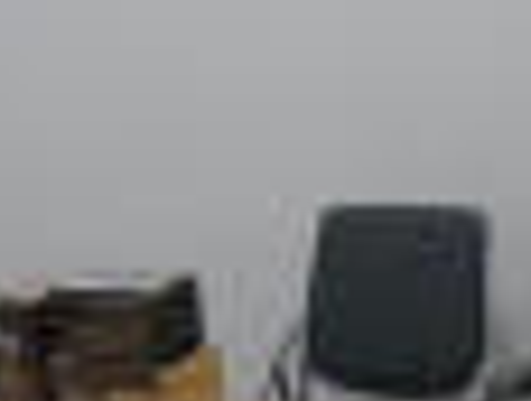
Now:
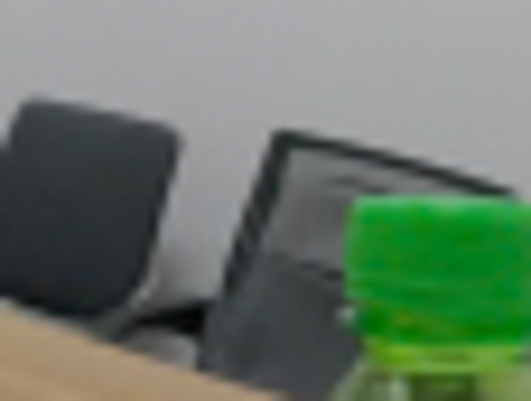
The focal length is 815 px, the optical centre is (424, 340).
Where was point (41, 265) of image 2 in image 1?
[384, 356]
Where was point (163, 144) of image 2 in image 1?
[471, 227]
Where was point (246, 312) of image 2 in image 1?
out of view
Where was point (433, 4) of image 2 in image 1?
out of view
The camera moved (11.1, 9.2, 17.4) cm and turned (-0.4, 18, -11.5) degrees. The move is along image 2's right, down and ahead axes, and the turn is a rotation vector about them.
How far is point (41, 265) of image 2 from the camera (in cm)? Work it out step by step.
Same point in image 1: (384, 356)
Lens distortion: too large to triangulate
Estimated depth ~ 137.0 cm
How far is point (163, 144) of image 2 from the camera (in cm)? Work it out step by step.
Same point in image 1: (471, 227)
Lens distortion: too large to triangulate
Estimated depth ~ 139.1 cm
